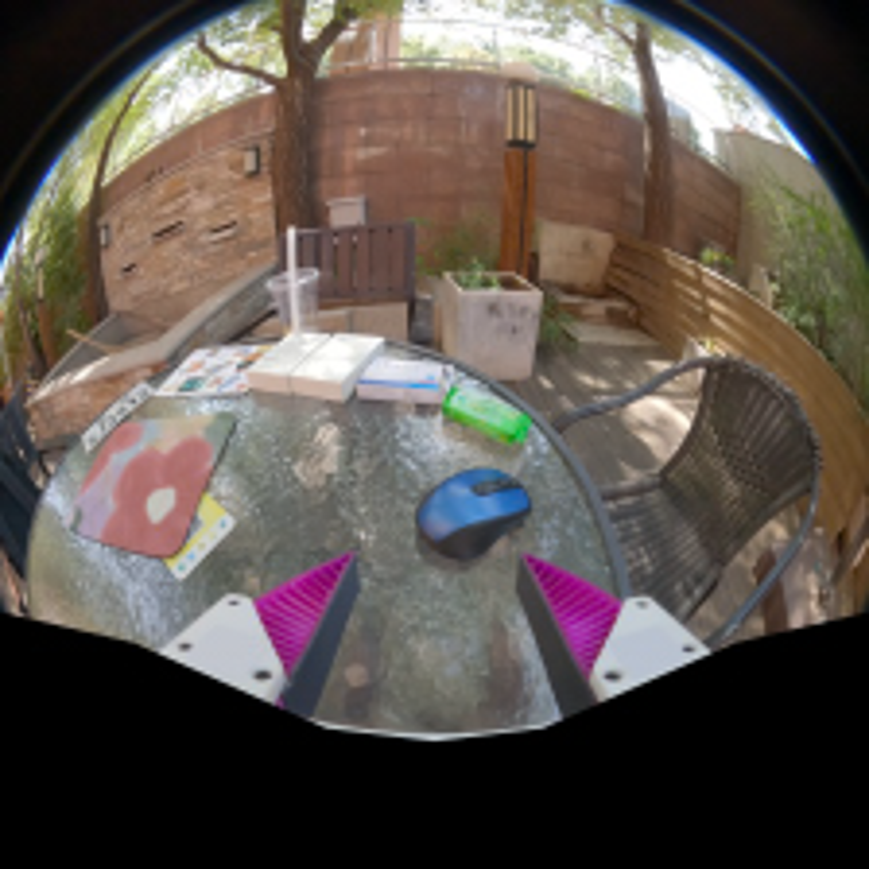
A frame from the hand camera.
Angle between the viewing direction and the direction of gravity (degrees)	49°
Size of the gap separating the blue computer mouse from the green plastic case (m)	0.068 m
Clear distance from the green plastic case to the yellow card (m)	0.229 m
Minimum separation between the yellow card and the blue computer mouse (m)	0.159 m
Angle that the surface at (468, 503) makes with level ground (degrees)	9°
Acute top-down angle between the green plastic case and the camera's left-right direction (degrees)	31°
